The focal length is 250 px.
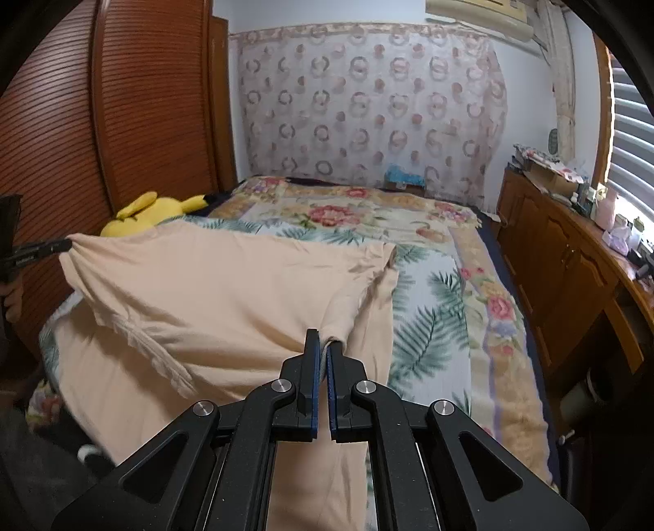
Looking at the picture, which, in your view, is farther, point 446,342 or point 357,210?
point 357,210

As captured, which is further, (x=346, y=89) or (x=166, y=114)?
(x=346, y=89)

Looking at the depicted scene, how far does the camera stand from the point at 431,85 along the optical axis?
1396 millimetres

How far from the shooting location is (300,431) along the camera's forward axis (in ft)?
0.216

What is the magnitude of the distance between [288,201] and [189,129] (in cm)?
69.0

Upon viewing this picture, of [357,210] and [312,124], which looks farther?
[312,124]

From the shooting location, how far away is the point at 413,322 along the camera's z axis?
11.47 inches

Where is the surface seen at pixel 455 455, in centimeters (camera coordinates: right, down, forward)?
(3.5, 4.8, 4.5)

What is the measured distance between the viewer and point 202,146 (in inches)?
46.38

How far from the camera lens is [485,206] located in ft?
5.844

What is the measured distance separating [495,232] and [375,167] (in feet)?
3.777

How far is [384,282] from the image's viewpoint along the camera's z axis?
33.4 centimetres

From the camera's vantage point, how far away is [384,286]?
328 mm

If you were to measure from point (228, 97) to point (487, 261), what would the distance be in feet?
7.418

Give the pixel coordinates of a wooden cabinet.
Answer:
(572, 278)

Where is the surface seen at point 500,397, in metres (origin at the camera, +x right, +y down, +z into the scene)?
(0.415, 0.290, 0.413)

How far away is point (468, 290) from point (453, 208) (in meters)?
0.722

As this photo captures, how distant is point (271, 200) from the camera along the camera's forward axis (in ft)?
4.402
